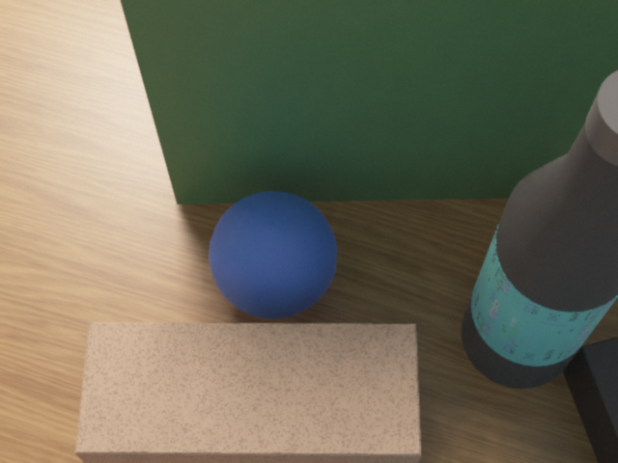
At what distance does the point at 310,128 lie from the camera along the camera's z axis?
1.655 feet

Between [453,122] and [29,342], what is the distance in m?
0.253

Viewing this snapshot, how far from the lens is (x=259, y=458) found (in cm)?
45.9

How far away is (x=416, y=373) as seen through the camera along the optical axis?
467mm

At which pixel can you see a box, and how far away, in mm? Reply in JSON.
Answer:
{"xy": [249, 394], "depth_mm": 463}

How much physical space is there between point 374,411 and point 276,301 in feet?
0.259

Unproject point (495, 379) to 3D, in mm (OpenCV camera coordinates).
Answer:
(98, 77, 528)

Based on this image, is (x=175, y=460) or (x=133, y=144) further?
(x=133, y=144)

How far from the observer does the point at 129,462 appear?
1.537 ft

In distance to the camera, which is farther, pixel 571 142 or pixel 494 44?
pixel 571 142

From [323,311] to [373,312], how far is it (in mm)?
27

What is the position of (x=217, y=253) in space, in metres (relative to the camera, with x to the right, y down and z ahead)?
(-0.046, 0.011, 0.508)

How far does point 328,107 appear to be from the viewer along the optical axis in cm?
48.7

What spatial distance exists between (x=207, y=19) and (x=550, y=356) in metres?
0.224

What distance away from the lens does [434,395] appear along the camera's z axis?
0.530m

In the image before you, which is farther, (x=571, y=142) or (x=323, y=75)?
(x=571, y=142)

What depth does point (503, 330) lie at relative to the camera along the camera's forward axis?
47.2cm

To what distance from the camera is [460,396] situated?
529 millimetres
